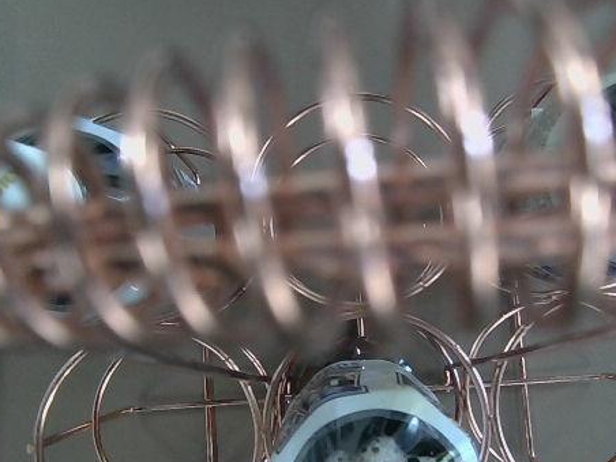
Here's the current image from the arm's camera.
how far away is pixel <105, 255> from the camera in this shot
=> Around 0.182 m.
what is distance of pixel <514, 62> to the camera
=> It's roughly 0.373 m from the lens.
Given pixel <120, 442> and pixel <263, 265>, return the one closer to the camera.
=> Pretty sure it's pixel <263, 265>.
